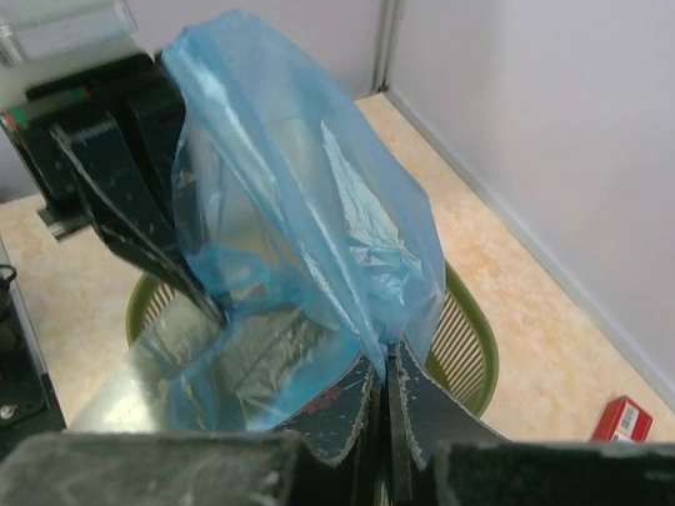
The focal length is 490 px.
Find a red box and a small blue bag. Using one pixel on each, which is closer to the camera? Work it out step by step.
Red box: pixel (623, 420), depth ≈ 64.8 cm
Small blue bag: pixel (306, 231), depth ≈ 13.1 cm
Compare the depths: 13.1 < 64.8
Closer: small blue bag
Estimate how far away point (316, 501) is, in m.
0.04
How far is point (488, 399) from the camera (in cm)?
36.4
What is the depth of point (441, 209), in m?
0.86
